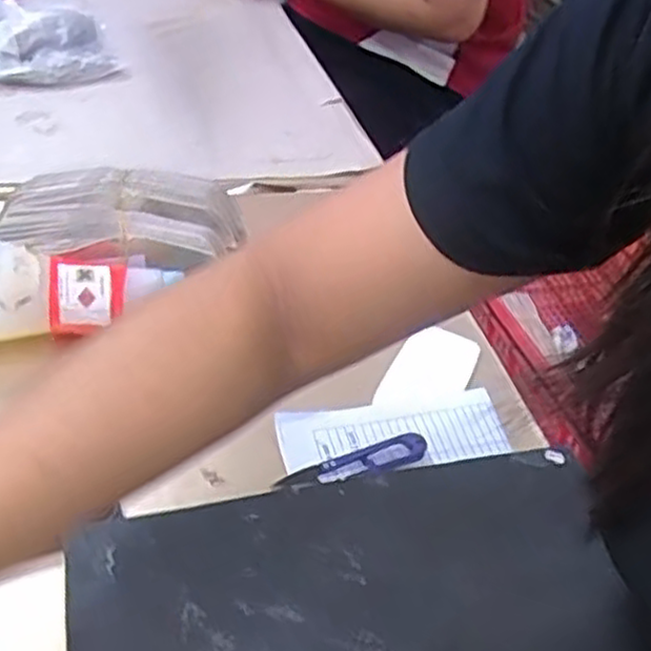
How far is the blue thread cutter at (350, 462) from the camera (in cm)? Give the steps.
Edges: (276, 487), (426, 441)
Physical size parallel to the image plane ≈ 9.7 cm
Apparent size = sqrt((426 - 276)^2 + (487 - 441)^2) = 157 px
Focal length ≈ 780 px
Distance = focal length * physical size / apparent size = 780 * 9.7 / 157 = 48.2 cm
